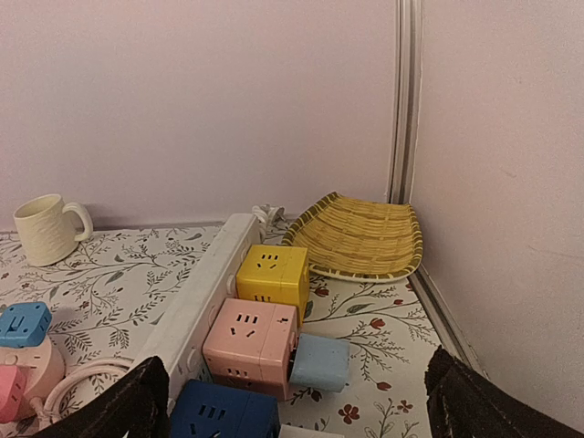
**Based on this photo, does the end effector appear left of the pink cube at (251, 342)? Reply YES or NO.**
NO.

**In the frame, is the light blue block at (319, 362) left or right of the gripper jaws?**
right

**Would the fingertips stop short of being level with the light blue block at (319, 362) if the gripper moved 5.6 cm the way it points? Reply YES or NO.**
YES.

